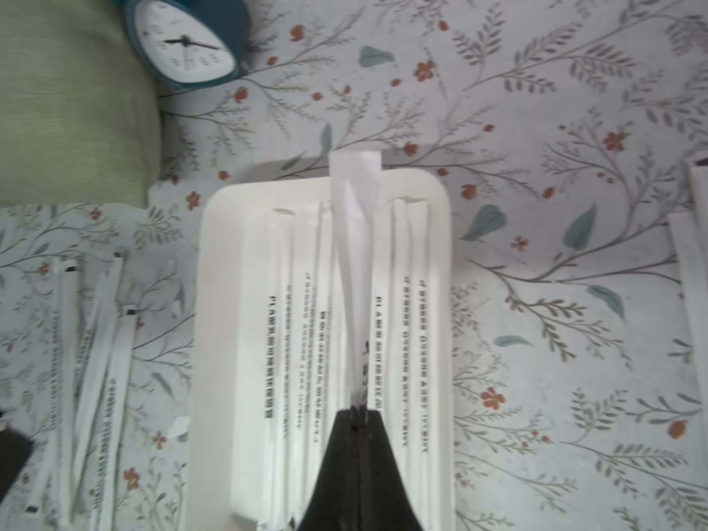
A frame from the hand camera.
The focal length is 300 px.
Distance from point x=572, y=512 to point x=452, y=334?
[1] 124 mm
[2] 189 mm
[1]
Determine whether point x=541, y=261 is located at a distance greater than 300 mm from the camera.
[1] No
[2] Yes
[1]
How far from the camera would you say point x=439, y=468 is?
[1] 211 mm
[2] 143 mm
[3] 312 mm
[1]
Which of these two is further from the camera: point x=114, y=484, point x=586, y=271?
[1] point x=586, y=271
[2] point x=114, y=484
[2]
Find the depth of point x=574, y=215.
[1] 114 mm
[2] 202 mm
[2]
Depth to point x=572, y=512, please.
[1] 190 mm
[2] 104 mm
[1]
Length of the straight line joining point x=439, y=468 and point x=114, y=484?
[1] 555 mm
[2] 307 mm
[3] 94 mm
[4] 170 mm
[2]
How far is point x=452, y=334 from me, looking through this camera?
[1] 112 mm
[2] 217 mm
[2]
